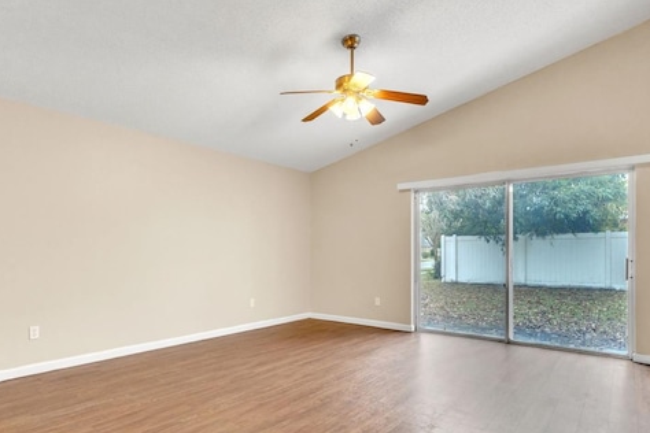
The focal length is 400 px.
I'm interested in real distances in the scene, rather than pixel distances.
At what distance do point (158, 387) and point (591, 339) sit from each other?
15.1ft

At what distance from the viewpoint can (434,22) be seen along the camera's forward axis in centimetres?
366

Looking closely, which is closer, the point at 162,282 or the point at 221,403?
the point at 221,403

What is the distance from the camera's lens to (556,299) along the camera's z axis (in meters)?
4.77

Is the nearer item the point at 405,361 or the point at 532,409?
the point at 532,409

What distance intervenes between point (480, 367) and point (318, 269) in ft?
11.1

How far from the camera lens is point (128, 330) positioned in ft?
14.6

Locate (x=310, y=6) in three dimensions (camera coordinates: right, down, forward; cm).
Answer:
(-11, -157, 316)

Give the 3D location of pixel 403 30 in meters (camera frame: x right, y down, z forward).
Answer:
(0.69, -1.62, 3.70)

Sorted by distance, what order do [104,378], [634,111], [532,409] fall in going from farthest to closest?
[634,111] > [104,378] > [532,409]

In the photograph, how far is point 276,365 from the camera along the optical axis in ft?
13.2

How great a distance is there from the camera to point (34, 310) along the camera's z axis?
3.78 metres

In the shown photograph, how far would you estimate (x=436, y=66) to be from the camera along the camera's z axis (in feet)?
14.4

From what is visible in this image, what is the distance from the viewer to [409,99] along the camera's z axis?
3.39 meters

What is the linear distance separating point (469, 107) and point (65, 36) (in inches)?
176

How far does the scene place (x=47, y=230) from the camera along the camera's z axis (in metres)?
3.92

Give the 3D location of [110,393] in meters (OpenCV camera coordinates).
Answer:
(-1.77, 1.47, 3.22)

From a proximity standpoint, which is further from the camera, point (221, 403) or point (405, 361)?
point (405, 361)

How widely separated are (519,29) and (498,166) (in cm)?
164

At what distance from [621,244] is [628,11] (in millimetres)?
2334

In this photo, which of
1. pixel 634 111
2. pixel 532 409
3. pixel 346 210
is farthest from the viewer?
pixel 346 210

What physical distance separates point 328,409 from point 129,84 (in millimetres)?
3357

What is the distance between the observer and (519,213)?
16.6 feet
